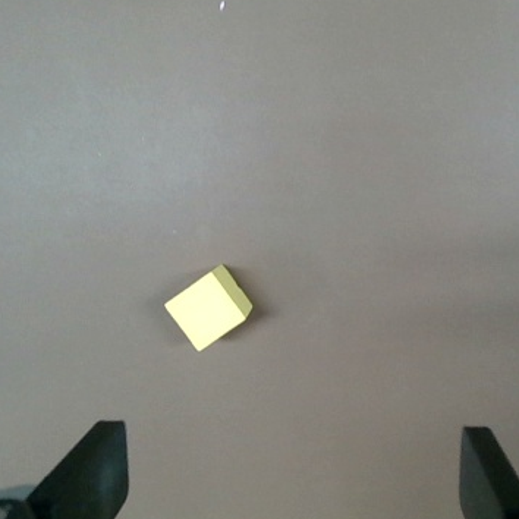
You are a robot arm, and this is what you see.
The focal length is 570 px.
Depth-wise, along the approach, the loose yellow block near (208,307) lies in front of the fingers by 40.1 cm.
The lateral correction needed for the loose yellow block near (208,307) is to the left.
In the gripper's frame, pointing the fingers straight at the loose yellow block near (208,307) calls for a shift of 11.1 cm left and 3.8 cm down.
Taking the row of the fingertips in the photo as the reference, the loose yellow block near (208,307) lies above it.
